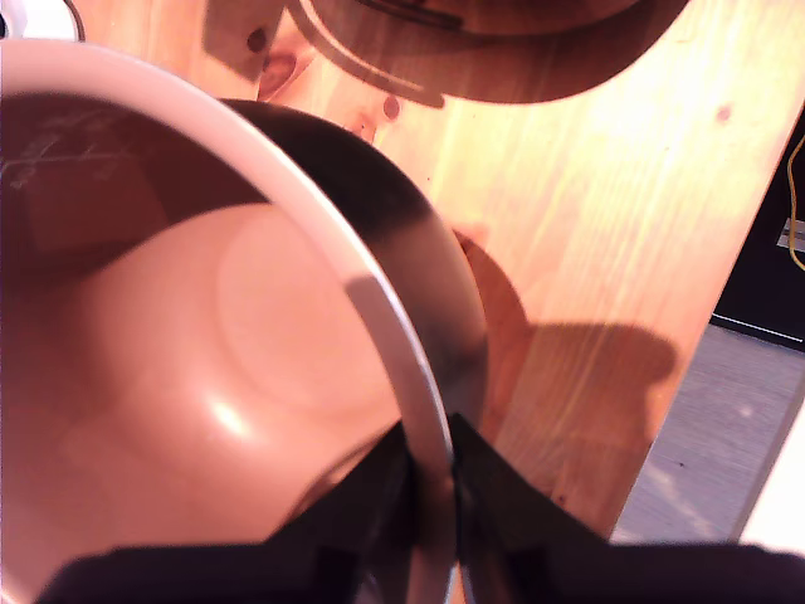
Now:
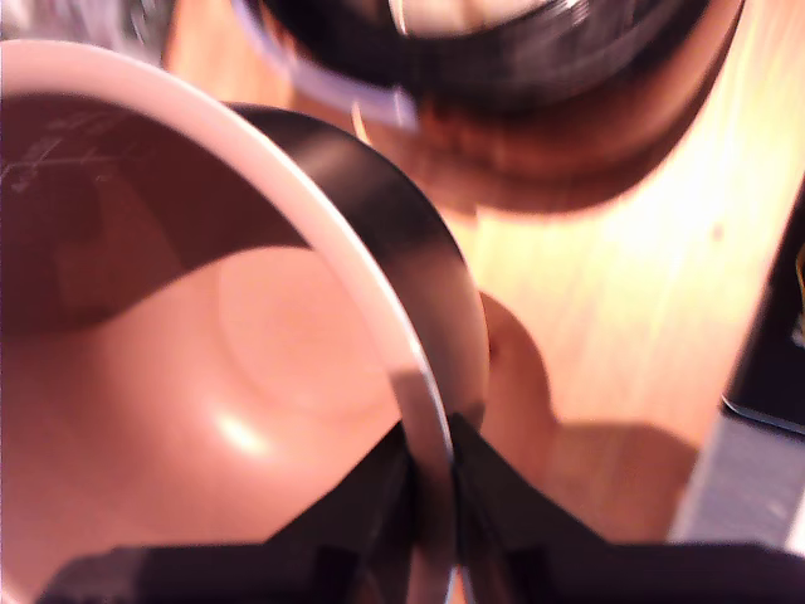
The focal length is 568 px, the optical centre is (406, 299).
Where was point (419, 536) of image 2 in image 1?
on the gripper
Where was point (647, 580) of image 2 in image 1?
on the gripper
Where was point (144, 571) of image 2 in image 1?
on the gripper
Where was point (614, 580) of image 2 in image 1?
on the gripper
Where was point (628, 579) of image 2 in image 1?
on the gripper
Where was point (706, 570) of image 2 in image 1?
on the gripper
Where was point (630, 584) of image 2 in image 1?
on the gripper
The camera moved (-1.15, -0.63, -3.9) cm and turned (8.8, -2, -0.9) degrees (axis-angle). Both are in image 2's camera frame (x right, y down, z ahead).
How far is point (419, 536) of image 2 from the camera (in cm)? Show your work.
Same point in image 1: it moves with the camera, so can't triangulate
Depth by eye ≈ 11.0 cm
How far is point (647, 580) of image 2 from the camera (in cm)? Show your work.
Same point in image 1: it moves with the camera, so can't triangulate
Depth by eye ≈ 5.3 cm
